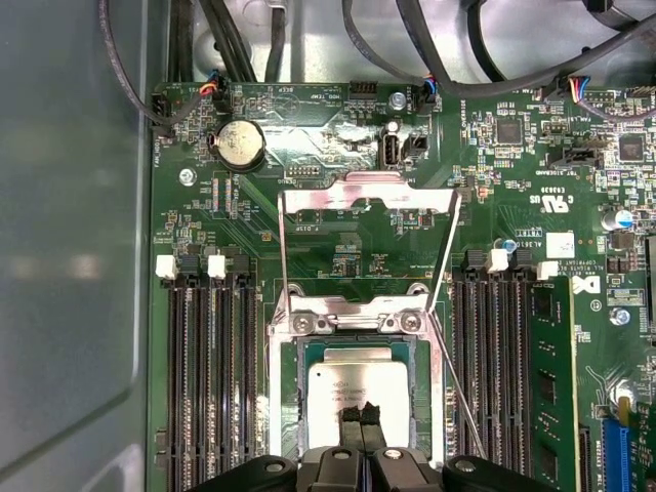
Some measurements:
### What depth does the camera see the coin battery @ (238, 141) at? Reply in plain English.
Seen from the camera, the coin battery @ (238, 141) lies at a depth of 17.6 cm.

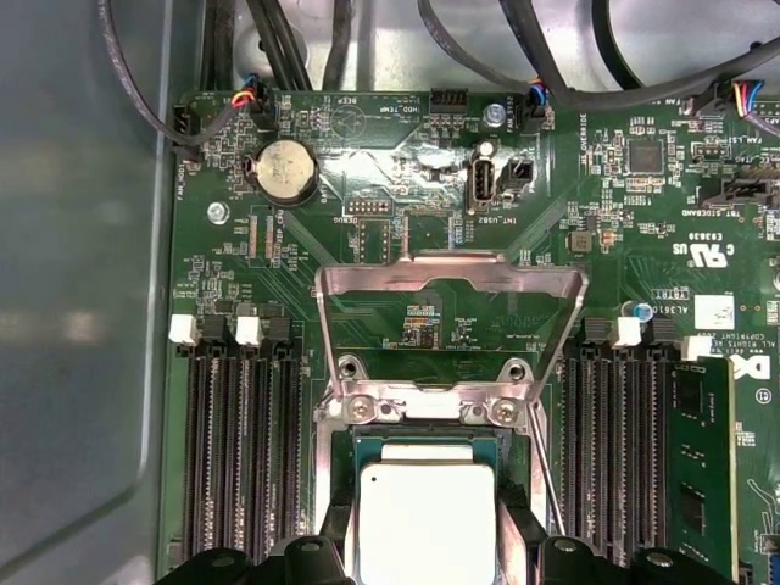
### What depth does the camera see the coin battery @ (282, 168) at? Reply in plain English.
Seen from the camera, the coin battery @ (282, 168) lies at a depth of 16.1 cm.

